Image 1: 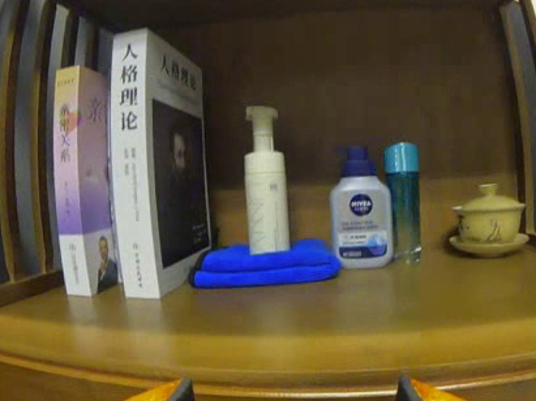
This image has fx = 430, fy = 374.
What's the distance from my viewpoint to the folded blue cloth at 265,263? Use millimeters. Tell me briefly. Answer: Approximately 381 mm.
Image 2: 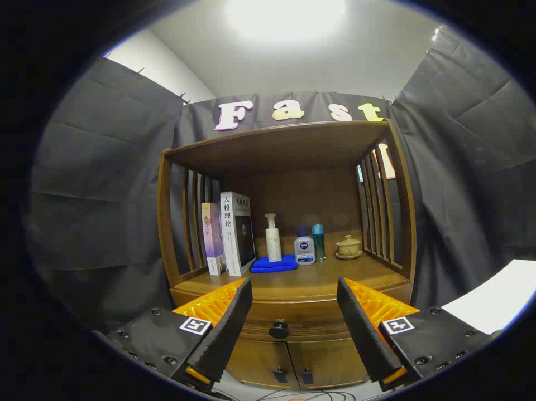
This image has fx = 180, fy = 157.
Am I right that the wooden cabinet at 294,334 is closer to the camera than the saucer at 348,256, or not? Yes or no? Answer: yes
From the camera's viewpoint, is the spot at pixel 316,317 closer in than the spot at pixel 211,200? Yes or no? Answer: yes
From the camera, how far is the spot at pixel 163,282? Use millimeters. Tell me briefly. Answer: Around 768 mm.
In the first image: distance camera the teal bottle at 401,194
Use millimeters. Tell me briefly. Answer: About 427 mm.
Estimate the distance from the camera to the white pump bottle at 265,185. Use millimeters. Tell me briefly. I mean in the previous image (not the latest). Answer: 438 mm, roughly.
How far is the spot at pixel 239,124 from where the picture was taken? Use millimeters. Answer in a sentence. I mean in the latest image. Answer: It's roughly 1419 mm from the lens.
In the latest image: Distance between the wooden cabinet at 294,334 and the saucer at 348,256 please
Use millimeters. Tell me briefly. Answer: Around 324 mm, point to point.
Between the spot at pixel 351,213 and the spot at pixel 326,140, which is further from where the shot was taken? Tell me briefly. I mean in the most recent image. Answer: Probably the spot at pixel 351,213.
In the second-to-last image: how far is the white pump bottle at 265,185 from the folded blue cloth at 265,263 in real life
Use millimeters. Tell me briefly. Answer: Close to 101 mm.
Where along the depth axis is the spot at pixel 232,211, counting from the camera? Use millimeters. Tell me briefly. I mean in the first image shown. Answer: Roughly 546 mm.
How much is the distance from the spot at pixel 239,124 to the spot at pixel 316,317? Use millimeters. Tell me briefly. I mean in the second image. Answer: About 1552 mm apart.
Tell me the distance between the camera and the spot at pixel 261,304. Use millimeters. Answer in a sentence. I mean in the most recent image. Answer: I'd say 298 mm.
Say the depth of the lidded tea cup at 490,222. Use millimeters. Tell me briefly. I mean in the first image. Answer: About 397 mm.
